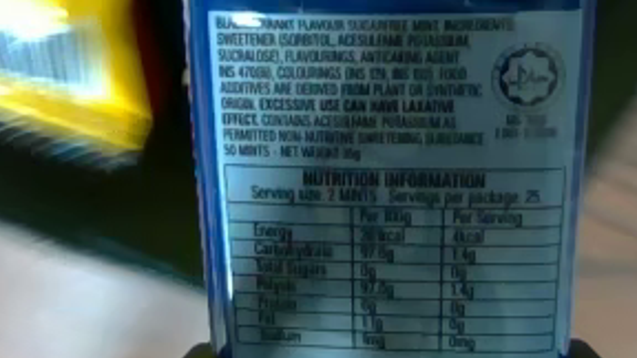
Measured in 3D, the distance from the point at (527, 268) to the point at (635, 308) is seven inches.
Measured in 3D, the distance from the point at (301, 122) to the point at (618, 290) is eight inches.
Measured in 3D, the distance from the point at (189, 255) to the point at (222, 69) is three inches.
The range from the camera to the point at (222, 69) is three inches.
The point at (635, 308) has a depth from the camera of nine inches.
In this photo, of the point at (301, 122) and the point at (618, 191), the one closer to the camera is the point at (301, 122).
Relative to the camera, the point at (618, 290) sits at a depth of nine inches.
